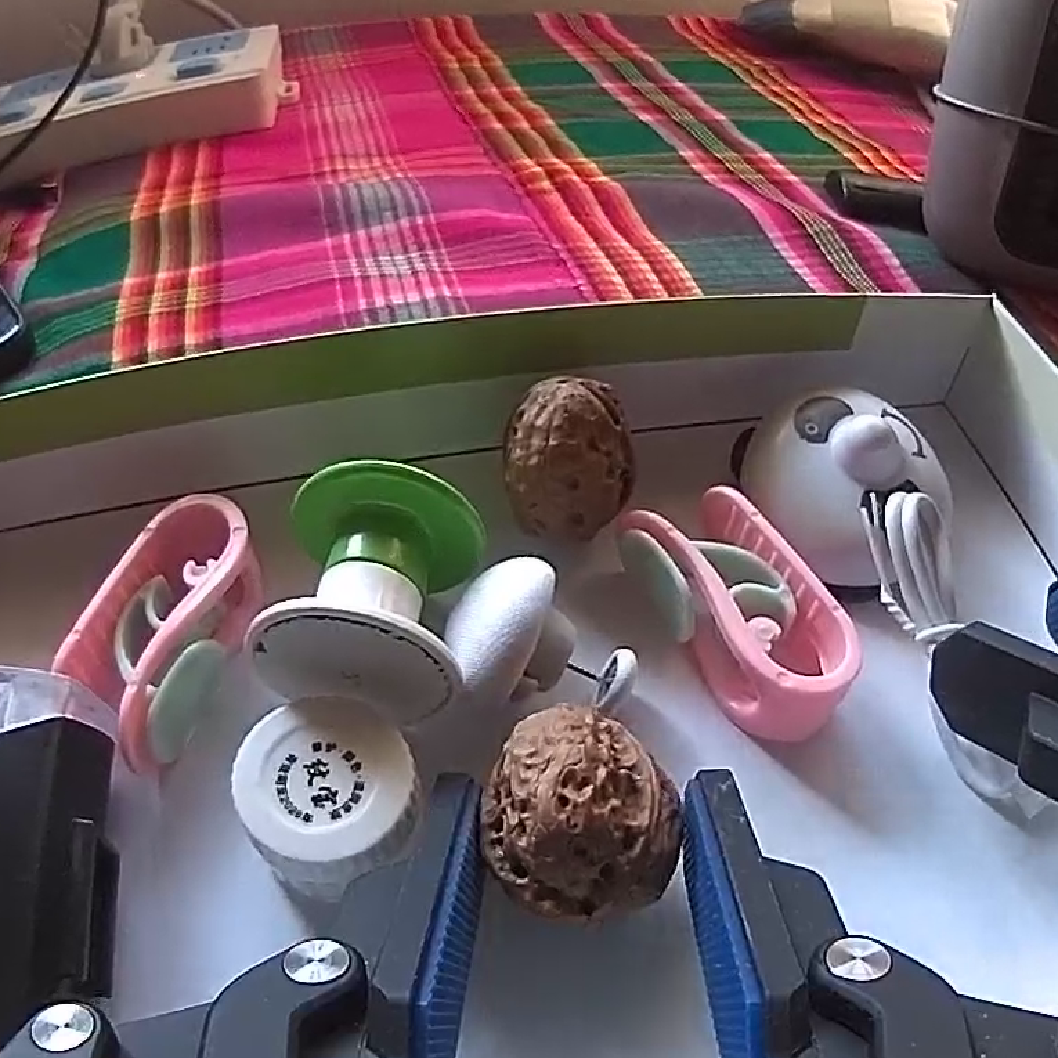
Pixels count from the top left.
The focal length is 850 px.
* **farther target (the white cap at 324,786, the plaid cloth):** The plaid cloth.
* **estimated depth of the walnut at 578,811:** 10.3 centimeters.
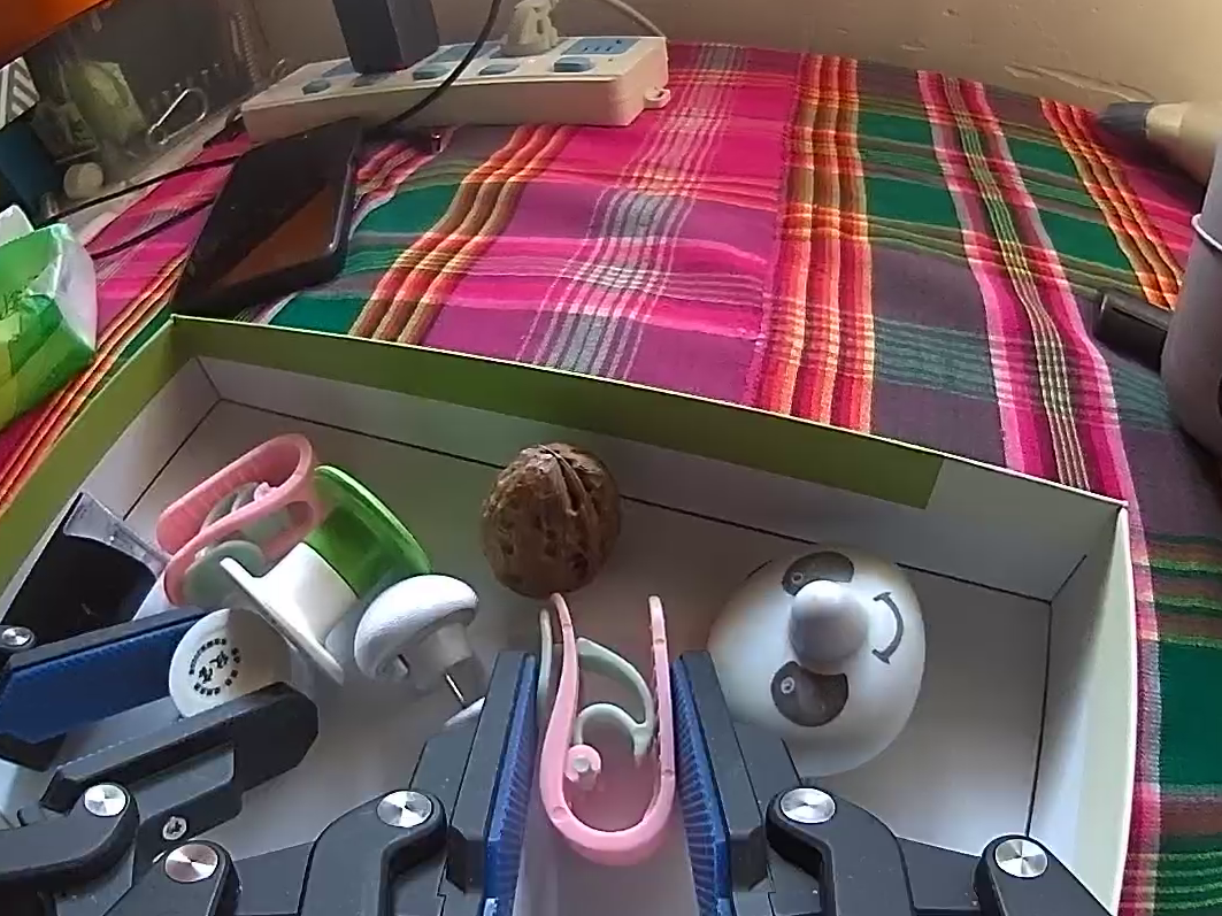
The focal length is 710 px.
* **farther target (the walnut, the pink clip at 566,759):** The walnut.
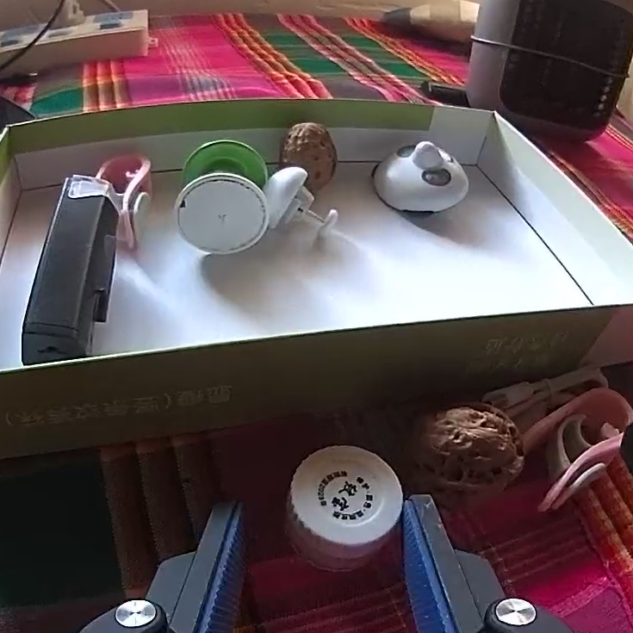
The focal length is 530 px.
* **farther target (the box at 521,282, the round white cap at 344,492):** The box.
